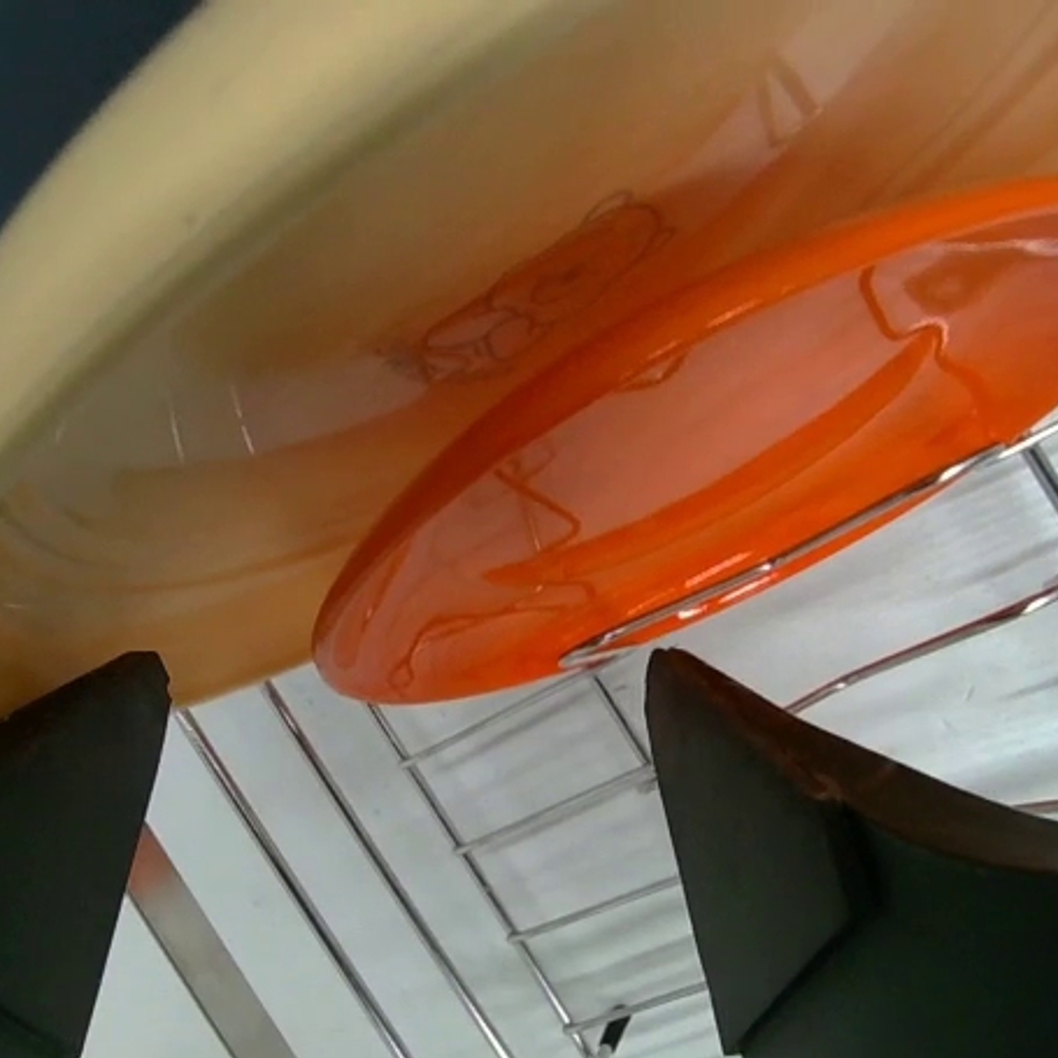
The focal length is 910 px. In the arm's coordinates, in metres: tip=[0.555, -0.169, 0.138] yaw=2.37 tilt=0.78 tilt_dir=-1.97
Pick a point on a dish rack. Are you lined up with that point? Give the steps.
Dish rack: at (452, 894)
Where the gripper would land if lowered vertically: (437, 643)
Error right in the image ~ -0.031 m
Error up in the image ~ -0.110 m
Image right, in the arm's axes = (cos(yaw), sin(yaw)) = (cos(2.37), sin(2.37)) = (-0.717, 0.697)
Image up, in the arm's axes = (-sin(yaw), cos(yaw)) = (-0.697, -0.717)
Move = error right * image right + error up * image up = -0.031 * (-0.717, 0.697) + (-0.110) * (-0.697, -0.717) = (0.099, 0.057) m
New position = tip + move = (0.555, -0.169) + (0.099, 0.057) = (0.654, -0.112) m
Length of the move = sqrt(0.099**2 + 0.057**2) = 0.114 m
Lined up (within 0.02 m)? 0.114 >= 0.02, so no
